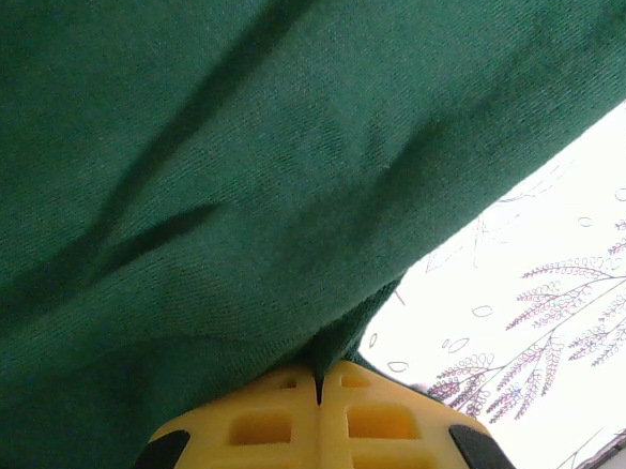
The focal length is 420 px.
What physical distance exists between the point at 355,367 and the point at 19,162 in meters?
0.077

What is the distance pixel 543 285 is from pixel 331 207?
0.060 metres

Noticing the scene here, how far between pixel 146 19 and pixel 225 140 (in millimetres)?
26

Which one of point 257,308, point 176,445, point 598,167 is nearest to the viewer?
point 176,445

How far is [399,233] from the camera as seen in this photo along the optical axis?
8.5cm

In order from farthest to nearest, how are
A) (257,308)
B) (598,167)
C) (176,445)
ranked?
1. (598,167)
2. (257,308)
3. (176,445)

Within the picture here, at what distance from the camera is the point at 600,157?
0.336ft

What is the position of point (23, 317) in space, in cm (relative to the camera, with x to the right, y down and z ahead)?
(-5.7, 1.6, 8.1)

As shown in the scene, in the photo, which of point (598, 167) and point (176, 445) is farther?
point (598, 167)

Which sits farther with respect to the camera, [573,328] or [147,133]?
[573,328]

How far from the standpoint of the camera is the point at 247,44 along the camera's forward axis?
0.266 ft

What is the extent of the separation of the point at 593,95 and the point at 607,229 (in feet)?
0.120

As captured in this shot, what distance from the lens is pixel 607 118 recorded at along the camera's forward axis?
10.1 centimetres

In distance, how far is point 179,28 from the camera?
0.257 ft

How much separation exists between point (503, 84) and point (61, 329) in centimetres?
10.4

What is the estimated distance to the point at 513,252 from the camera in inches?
4.01

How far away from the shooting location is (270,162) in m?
0.084

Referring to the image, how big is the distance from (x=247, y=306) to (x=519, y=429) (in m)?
0.084

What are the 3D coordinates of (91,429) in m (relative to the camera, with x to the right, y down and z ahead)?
(-0.048, 0.042, 0.089)

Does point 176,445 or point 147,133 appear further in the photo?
point 147,133

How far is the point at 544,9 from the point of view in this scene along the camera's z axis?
0.295 feet

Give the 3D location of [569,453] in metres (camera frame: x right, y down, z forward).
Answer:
(0.072, 0.061, 0.116)

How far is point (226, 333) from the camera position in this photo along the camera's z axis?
0.083 meters
